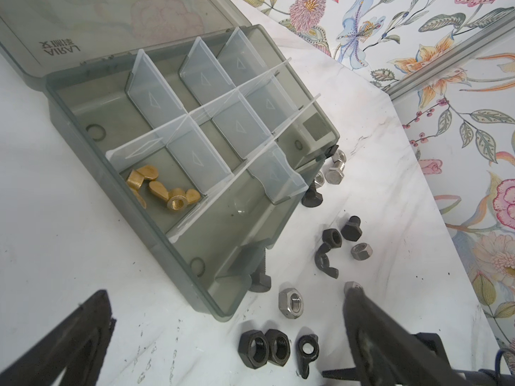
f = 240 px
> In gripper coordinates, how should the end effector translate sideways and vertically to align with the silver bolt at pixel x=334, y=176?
right: 17.0 cm / down: 9.1 cm
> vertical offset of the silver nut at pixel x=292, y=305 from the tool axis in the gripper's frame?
down: 13.9 cm
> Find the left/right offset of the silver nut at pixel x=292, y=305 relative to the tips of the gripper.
right: 6.7 cm
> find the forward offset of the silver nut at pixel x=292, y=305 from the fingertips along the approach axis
~9.6 cm
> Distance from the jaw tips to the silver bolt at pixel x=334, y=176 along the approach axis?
~26.5 cm
